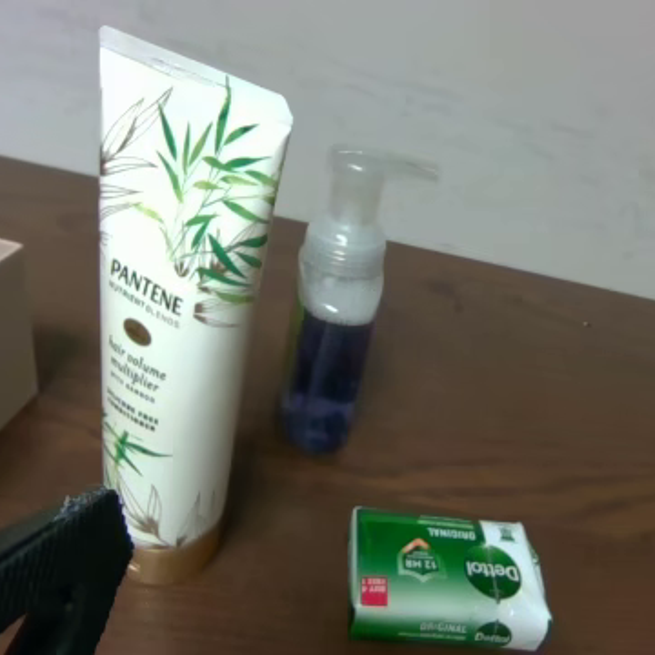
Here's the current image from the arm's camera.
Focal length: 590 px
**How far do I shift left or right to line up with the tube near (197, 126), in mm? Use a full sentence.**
Laterally, the tube near (197, 126) lies away from the gripper tips by 58 mm left.

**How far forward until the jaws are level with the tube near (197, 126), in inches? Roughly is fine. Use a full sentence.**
The remaining forward travel before the fingers are even with the tube near (197, 126) is 4 in.

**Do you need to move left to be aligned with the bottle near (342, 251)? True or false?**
true

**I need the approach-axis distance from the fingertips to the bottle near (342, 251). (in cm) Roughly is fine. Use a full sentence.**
Along the tool axis, the bottle near (342, 251) sits beyond the tool tip by 21 cm.

